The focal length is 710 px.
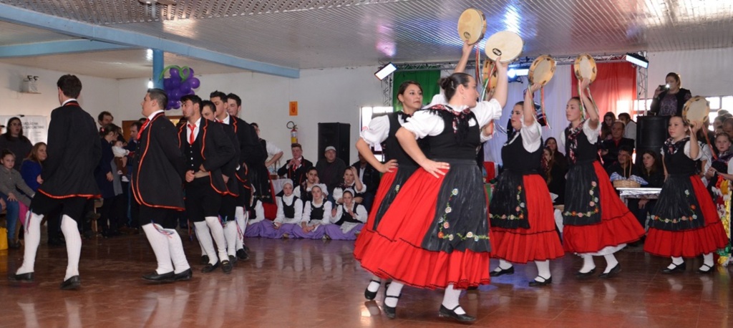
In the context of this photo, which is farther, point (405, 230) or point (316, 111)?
point (316, 111)

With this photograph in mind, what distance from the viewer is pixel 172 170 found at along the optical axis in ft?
18.2

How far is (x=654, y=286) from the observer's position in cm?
579

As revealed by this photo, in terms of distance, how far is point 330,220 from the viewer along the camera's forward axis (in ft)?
31.4

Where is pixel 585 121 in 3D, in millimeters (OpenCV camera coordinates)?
(1782, -346, 5797)

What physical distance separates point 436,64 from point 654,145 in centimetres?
502

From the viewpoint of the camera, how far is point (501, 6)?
8891mm

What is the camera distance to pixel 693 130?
20.2 ft

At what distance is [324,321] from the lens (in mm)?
4371

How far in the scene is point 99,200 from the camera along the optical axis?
962 cm

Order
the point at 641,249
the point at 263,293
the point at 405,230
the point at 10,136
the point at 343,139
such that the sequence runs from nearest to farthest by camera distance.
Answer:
1. the point at 405,230
2. the point at 263,293
3. the point at 641,249
4. the point at 10,136
5. the point at 343,139

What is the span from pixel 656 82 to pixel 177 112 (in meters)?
10.4

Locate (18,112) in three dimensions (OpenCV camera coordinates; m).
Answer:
(-7.27, -1.08, 14.90)

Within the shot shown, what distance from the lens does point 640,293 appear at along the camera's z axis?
5.41 m

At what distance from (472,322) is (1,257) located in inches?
209

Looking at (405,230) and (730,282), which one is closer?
(405,230)

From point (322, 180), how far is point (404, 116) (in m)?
5.58

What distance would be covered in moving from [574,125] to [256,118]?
1110 centimetres

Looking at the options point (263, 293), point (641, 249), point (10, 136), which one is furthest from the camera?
point (10, 136)

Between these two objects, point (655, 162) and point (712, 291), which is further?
point (655, 162)

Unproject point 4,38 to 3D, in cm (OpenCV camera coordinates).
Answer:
(-621, -216, 1225)

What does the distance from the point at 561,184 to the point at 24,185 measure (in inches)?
260

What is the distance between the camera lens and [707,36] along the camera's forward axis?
11211mm
